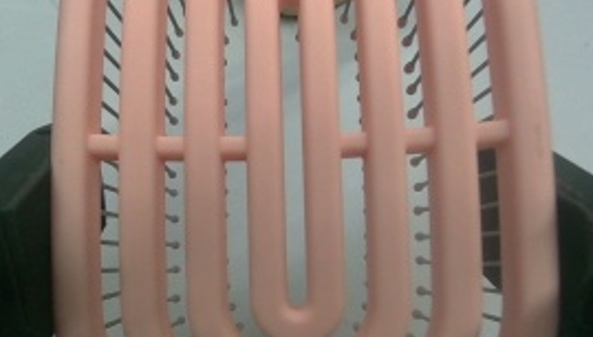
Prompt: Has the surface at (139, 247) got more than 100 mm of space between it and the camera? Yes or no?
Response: no

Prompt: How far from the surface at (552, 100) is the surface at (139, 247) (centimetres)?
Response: 19.8 cm

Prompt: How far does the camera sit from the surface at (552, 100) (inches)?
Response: 8.3 in

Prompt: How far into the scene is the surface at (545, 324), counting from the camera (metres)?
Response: 0.072 m

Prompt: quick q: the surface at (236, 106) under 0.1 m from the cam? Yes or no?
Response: no

